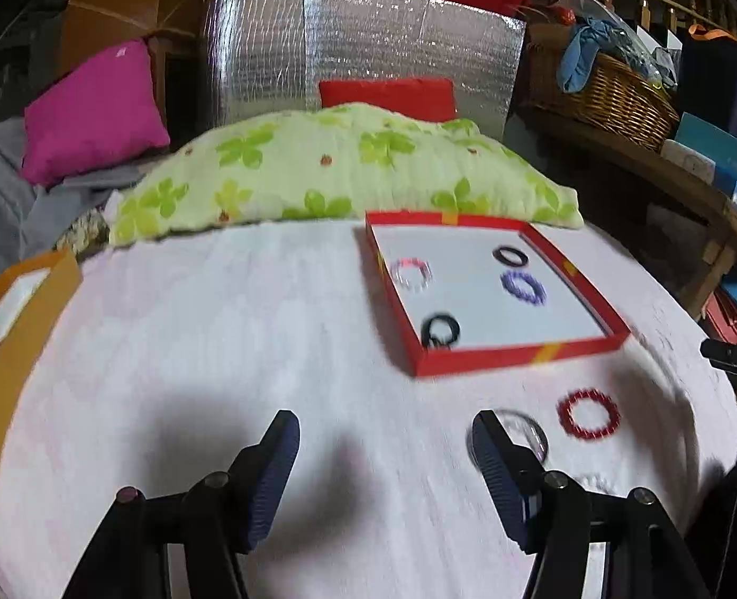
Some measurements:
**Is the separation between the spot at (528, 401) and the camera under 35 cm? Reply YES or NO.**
YES

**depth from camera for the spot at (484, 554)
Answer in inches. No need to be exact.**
approximately 6 in

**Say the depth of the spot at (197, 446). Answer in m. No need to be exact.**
approximately 0.19 m

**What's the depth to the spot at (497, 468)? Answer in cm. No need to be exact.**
approximately 8 cm

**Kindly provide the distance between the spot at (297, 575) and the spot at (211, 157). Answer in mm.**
approximately 545 mm

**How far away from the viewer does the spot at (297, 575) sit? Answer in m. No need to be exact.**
approximately 0.14 m

